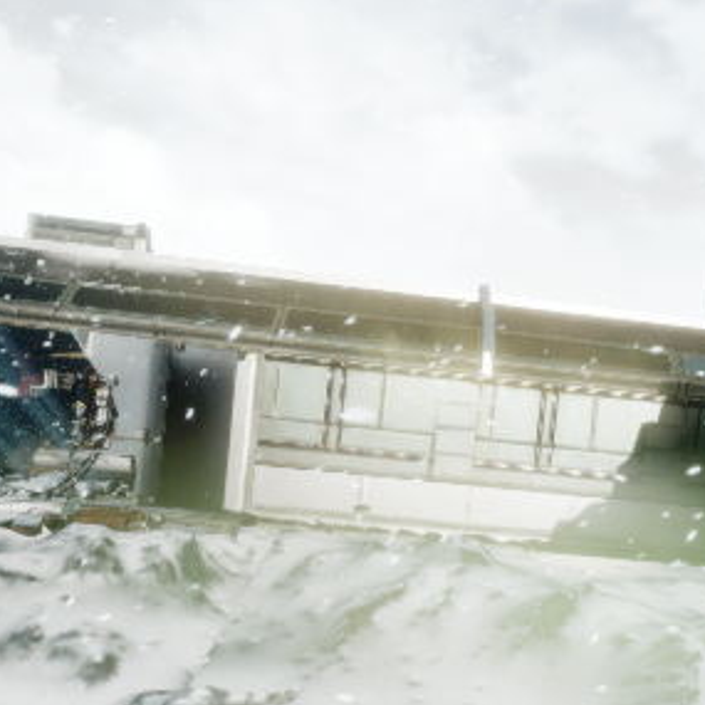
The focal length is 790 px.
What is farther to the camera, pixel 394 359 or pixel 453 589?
pixel 394 359

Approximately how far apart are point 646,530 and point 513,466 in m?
2.61

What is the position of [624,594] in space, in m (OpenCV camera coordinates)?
(3.86, 3.46, 10.44)

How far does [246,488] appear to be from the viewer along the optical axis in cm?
1373

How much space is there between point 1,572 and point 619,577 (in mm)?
8398

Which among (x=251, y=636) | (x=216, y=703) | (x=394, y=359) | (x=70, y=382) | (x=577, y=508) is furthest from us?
(x=70, y=382)

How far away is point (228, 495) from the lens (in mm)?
13745

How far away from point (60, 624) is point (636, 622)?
663 cm

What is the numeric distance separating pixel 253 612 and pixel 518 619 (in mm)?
3433

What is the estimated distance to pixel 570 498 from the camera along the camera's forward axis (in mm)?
13002

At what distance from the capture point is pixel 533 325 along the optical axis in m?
15.6

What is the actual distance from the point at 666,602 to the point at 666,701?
296 cm

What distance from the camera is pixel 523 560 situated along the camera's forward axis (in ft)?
40.4

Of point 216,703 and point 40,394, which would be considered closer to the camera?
point 216,703

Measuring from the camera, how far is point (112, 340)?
43.9ft

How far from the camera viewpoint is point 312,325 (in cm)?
1933

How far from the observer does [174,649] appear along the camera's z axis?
30.3ft

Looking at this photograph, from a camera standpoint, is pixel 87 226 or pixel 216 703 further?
pixel 87 226

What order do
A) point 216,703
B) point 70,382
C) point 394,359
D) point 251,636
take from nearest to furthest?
point 216,703
point 251,636
point 394,359
point 70,382

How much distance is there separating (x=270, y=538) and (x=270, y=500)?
27.3 inches

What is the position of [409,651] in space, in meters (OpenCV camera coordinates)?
(0.67, 3.44, 8.75)

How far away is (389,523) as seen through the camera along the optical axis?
13.3m

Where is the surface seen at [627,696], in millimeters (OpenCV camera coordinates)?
(2921, 3690, 7750)
